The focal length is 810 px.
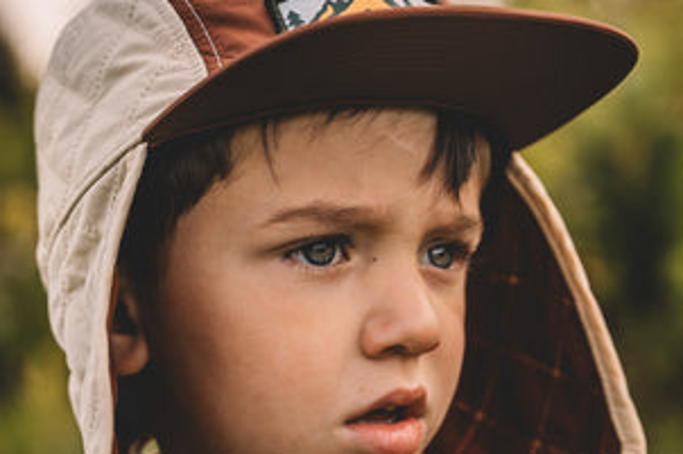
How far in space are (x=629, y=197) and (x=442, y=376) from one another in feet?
8.27

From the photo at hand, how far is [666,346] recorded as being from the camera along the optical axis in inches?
134

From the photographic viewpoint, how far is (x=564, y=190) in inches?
136

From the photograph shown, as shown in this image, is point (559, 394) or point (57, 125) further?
point (559, 394)

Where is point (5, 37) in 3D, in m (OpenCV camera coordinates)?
(-6.42, -3.62, 17.22)

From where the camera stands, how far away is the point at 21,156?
863 centimetres

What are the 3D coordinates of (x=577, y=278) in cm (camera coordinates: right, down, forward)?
(39, 9, 131)

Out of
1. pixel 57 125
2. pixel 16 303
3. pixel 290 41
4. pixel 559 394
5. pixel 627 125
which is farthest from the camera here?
pixel 16 303

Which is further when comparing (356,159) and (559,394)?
(559,394)

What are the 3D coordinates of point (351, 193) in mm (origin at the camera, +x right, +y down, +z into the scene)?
(14, -38, 953)

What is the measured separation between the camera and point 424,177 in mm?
1010

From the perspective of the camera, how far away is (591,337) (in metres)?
1.32

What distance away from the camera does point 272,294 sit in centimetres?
94

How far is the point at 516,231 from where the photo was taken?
4.63ft

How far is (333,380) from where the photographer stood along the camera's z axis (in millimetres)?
928

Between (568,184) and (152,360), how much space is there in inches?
107

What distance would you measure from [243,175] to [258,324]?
17 cm

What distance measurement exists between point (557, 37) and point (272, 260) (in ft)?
1.56

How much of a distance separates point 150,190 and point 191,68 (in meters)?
0.17

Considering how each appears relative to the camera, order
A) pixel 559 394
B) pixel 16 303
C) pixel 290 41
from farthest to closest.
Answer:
pixel 16 303
pixel 559 394
pixel 290 41

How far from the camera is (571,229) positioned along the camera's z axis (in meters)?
3.42

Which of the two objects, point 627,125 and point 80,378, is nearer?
point 80,378

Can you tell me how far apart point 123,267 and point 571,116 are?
0.67 meters
